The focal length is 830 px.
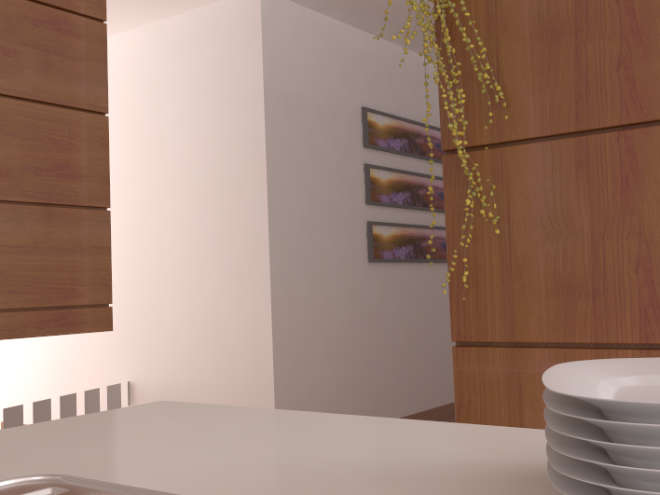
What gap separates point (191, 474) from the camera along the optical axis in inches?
23.2

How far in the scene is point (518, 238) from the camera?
166 cm

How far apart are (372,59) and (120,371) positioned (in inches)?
96.6

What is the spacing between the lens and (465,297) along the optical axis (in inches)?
67.7

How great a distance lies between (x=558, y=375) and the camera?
20.6 inches

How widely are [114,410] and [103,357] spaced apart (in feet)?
13.8

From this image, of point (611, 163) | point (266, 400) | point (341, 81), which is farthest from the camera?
point (341, 81)

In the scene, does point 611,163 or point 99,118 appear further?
point 99,118

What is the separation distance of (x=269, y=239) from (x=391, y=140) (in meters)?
1.43

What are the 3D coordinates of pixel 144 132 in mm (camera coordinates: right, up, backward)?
(-1081, 670, -4763)

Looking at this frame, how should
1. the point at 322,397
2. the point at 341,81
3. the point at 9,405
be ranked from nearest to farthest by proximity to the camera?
the point at 322,397, the point at 341,81, the point at 9,405

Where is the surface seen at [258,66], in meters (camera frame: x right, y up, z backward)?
(-0.37, 0.94, -4.28)

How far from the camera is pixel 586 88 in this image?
1.58 m

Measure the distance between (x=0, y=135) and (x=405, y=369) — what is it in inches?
131

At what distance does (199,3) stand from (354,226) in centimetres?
154

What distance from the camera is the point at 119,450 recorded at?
69 cm

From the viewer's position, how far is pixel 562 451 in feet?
1.43

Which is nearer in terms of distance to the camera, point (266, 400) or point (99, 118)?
point (99, 118)

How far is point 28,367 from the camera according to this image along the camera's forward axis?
5.35 m

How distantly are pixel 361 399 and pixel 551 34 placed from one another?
3.47 metres

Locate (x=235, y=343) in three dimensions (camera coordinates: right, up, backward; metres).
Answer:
(-0.50, -0.50, -4.34)

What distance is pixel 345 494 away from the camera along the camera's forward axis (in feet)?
1.72

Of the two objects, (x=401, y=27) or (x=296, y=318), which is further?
(x=401, y=27)
